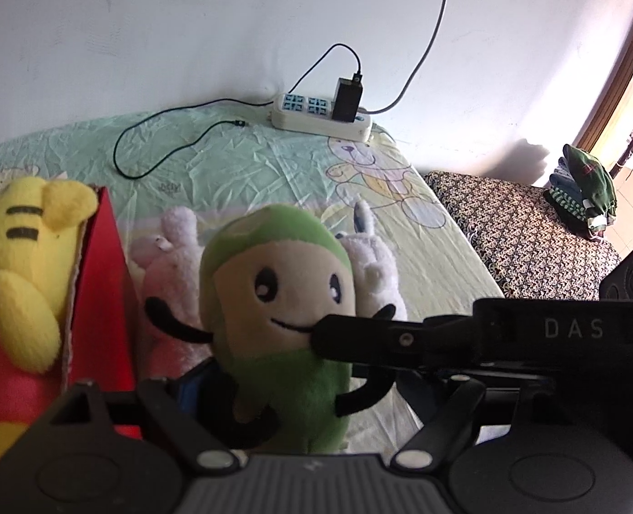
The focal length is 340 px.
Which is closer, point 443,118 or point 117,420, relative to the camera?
point 117,420

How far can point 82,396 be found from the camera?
0.242ft

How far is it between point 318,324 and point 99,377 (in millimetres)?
122

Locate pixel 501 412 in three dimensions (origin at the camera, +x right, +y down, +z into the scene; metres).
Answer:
(0.055, 0.045, 0.081)

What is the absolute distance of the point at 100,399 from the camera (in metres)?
0.073

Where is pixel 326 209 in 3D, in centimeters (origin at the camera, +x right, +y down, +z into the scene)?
(1.2, -5.7, 40.6)

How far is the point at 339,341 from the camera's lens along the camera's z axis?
0.117 meters

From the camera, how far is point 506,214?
0.752 metres

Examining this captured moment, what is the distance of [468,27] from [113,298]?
30.89 inches

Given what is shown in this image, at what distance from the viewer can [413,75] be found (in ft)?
2.055

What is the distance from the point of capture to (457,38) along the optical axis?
1.876ft

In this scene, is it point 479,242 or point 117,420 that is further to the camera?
point 479,242

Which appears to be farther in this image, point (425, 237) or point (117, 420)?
point (425, 237)

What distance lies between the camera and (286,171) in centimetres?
44.7

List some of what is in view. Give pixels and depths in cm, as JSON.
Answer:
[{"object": "yellow tiger plush", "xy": [28, 275], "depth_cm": 10.6}, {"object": "white power strip", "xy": [319, 117], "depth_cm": 51.2}, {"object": "red box", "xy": [101, 304], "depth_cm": 16.4}]

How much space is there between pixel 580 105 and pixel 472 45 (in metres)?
0.575

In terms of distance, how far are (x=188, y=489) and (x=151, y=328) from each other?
0.199 metres

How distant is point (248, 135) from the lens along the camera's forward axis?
0.495 meters
